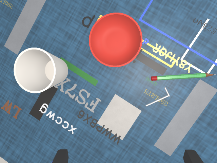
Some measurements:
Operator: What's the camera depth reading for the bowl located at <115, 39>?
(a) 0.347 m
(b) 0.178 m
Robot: a
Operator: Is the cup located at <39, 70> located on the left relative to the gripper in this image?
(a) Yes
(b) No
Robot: a
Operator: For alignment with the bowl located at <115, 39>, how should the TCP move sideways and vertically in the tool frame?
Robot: Left: 0.000 m, up: 0.007 m
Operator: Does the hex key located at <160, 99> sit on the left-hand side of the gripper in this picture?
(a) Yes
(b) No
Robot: b
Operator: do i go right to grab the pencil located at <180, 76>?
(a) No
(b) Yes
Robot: b
